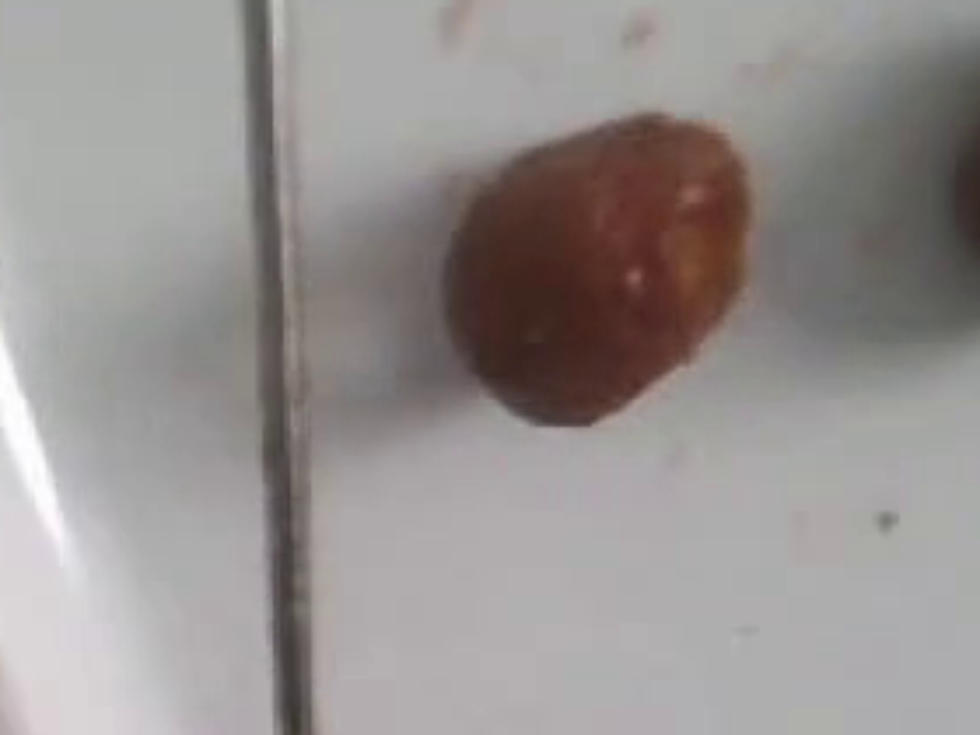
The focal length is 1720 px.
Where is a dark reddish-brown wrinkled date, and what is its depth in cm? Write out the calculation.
Location: (600, 250)
Endpoints: (467, 356), (739, 159)
Size in the image = √((739 - 467)² + (356 - 159)²) = 336 px
Real size ≈ 2.7 cm
Depth = focal length × real size / size in the image = 1720 × 2.7 / 336 = 13.8 cm
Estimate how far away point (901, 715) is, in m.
0.177
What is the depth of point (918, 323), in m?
0.163
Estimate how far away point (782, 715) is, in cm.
17.7
